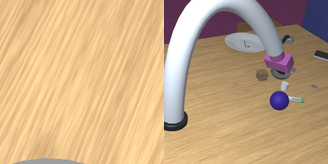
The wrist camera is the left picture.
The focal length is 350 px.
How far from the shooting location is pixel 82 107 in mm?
145

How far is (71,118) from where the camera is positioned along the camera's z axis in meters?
0.142

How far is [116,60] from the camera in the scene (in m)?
0.153

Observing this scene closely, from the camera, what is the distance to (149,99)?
0.151 m
